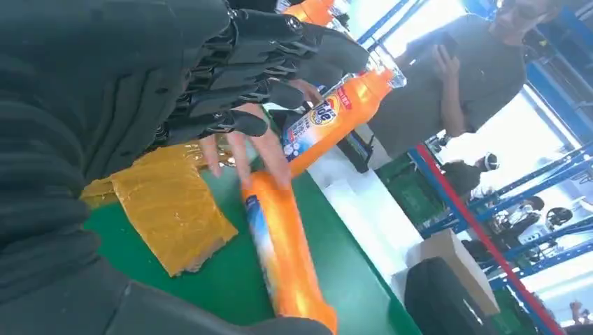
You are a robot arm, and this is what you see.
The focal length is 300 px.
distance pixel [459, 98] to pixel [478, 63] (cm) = 14.8
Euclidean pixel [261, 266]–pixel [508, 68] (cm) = 127.6
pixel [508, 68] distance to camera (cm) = 117.3
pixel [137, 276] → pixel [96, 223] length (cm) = 6.3
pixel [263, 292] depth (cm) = 39.7
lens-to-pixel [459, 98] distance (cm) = 122.7
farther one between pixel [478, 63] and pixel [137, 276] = pixel [478, 63]
